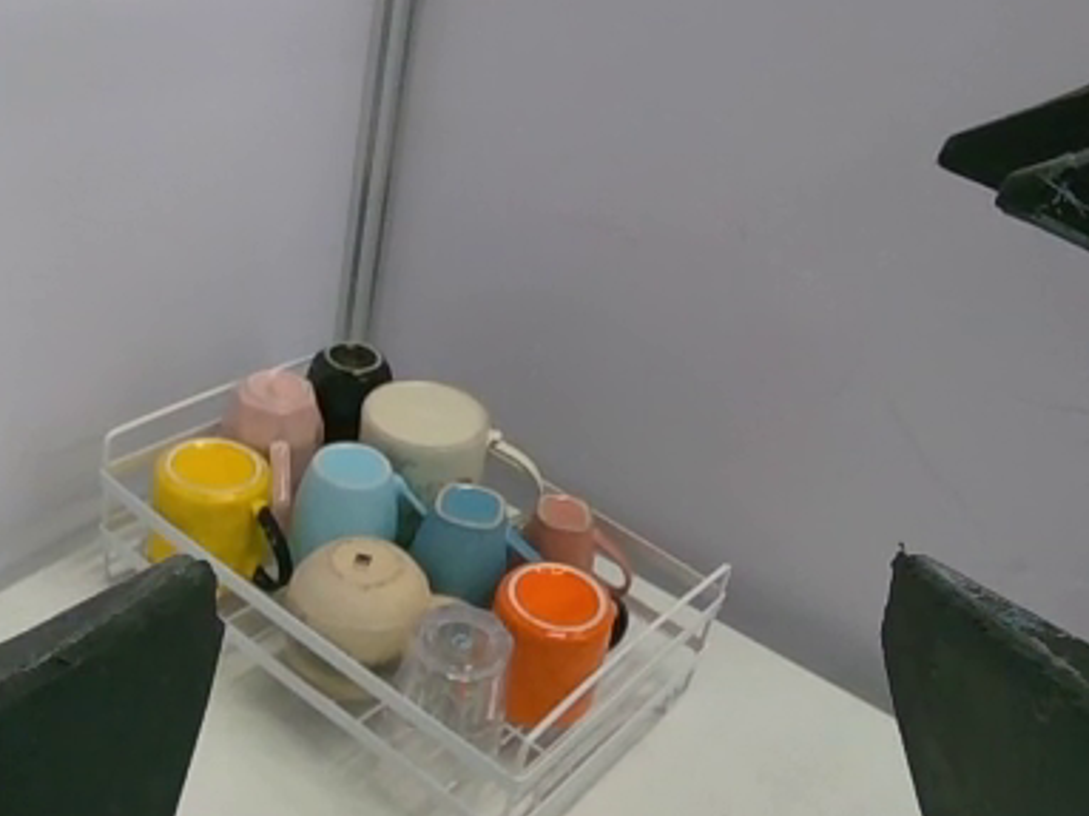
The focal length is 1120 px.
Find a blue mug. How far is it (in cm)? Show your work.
Location: (353, 496)
Endpoints: (293, 508), (403, 481)
Apparent size = √((403 - 293)² + (508 - 481)²) = 113 px
Real size ≈ 8.2 cm
Distance = focal length × real size / apparent size = 1120 × 8.2 / 113 = 81.3 cm
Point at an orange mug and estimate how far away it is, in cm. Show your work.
Location: (555, 609)
Endpoints: (550, 565), (565, 700)
Apparent size = √((565 - 550)² + (700 - 565)²) = 136 px
Real size ≈ 9.3 cm
Distance = focal length × real size / apparent size = 1120 × 9.3 / 136 = 76.6 cm
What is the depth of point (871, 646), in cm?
96.0
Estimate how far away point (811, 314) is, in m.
0.88
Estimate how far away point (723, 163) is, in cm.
87.5
